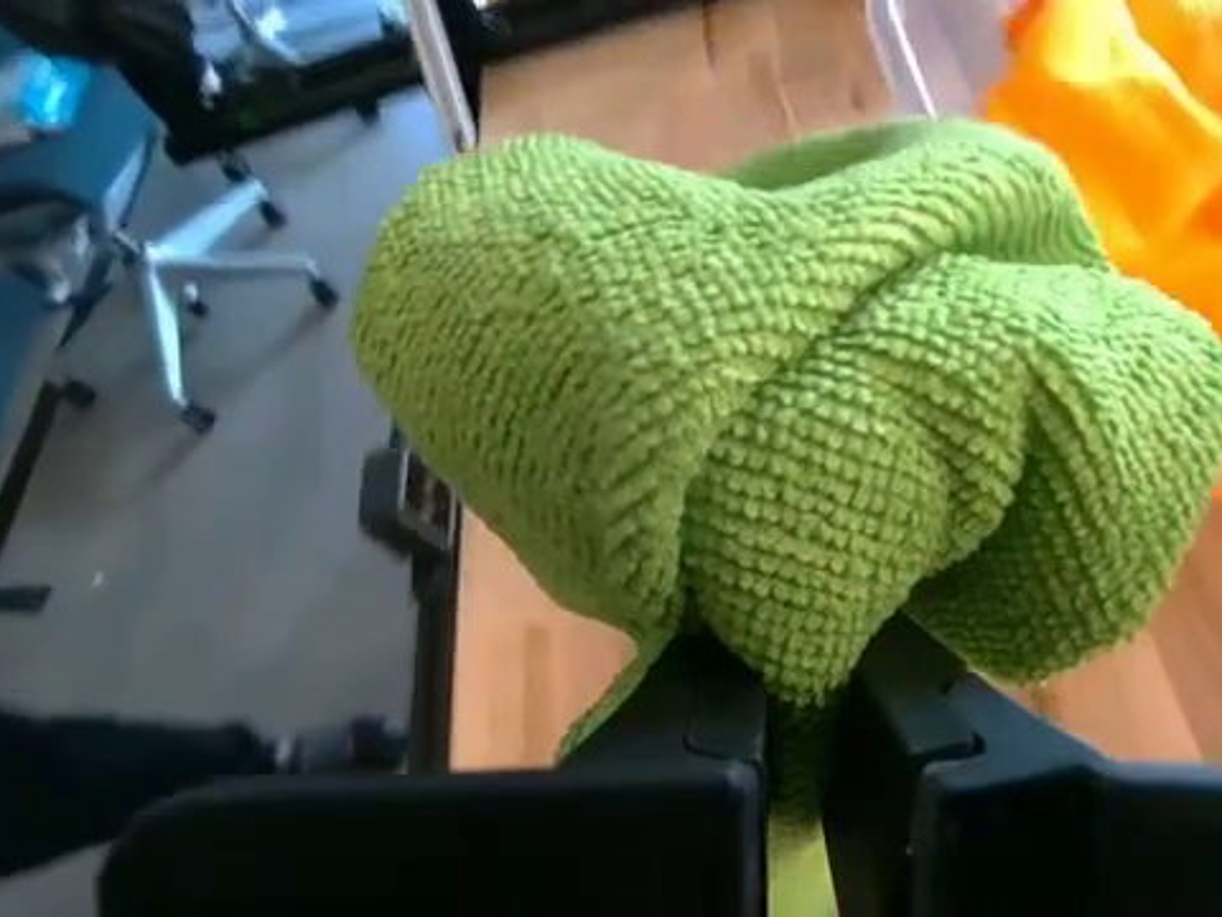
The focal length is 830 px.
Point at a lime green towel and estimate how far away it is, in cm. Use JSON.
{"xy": [780, 434], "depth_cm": 7.8}
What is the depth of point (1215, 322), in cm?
28.4
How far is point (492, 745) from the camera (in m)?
0.38
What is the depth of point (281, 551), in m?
1.56
